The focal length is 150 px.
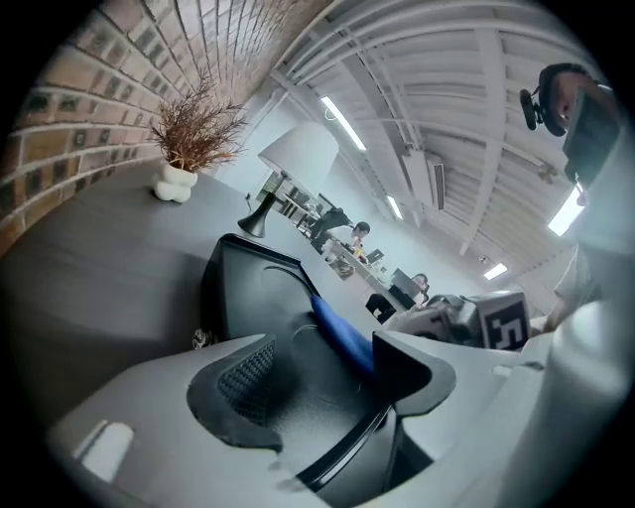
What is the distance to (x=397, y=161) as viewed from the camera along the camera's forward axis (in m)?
2.379

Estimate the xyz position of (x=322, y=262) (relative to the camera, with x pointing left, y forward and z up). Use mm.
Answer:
(-8, 692, -34)

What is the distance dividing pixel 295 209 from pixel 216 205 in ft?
10.431

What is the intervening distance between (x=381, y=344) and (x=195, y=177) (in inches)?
18.34

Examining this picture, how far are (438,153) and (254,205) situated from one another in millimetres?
2803

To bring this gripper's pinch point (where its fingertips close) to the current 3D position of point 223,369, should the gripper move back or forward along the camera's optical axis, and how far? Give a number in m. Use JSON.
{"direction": "back", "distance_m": 0.053}

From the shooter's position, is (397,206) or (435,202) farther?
(397,206)

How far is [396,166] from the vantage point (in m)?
2.605

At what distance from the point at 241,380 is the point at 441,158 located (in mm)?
3112

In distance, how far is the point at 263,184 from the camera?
304.1 centimetres

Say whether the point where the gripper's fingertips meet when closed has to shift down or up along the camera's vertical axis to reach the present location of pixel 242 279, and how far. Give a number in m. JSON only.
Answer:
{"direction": "up", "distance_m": 0.027}

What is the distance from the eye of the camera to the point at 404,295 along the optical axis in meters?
1.224

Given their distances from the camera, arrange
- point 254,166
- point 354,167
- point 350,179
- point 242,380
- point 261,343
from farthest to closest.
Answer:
point 350,179 → point 354,167 → point 254,166 → point 261,343 → point 242,380

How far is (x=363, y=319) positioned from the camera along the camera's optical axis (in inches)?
18.03

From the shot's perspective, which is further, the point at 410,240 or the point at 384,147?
the point at 410,240

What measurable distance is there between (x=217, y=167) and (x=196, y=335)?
136.73 inches

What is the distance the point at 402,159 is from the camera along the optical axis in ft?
7.536

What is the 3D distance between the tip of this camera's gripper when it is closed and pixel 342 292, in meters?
0.448

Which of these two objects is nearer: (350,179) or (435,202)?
(435,202)

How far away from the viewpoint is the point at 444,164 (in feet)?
6.000

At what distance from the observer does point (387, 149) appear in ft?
7.734

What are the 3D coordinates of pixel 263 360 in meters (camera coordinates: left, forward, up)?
(0.042, 0.092, -0.077)

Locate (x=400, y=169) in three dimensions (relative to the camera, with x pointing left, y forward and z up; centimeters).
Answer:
(-156.8, 253.5, 171.0)

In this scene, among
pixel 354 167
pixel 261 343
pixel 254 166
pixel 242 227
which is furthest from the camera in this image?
pixel 354 167

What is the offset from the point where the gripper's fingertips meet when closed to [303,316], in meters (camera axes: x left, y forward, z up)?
(0.029, 0.060, -0.019)

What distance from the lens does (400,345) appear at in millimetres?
77

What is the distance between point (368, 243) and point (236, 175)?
12.784ft
